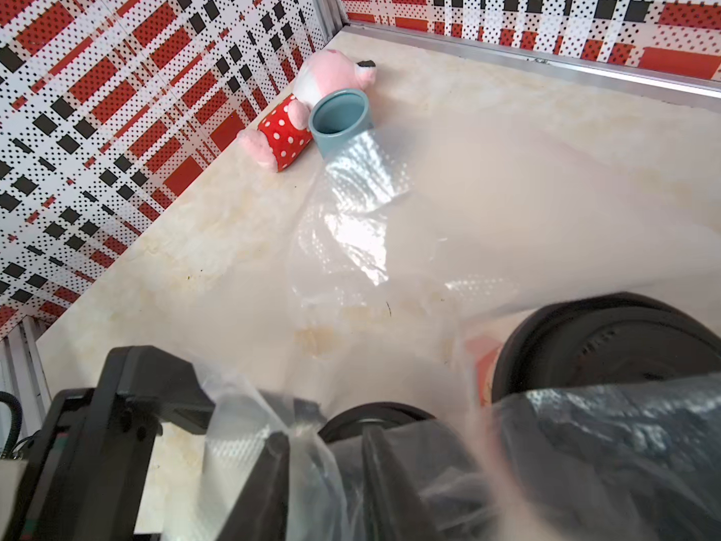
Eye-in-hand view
Where along the depth axis is the spot at (153, 409), counting from the camera?
approximately 0.134 metres
Compute the depth of the spot at (123, 515) in camera coordinates.
approximately 0.116 metres
what is distance of the spot at (629, 94) to the camera
approximately 0.403 metres
Depth of the spot at (705, 181) from the viewer?
approximately 0.341 metres
What's the distance to the spot at (235, 284) from the camera position?
approximately 0.424 metres
How far apart, point to point, are the spot at (184, 31) and the spot at (123, 515)?
approximately 0.599 metres
Straight-line distance, the spot at (629, 94) to the spot at (386, 75)?
approximately 0.299 metres
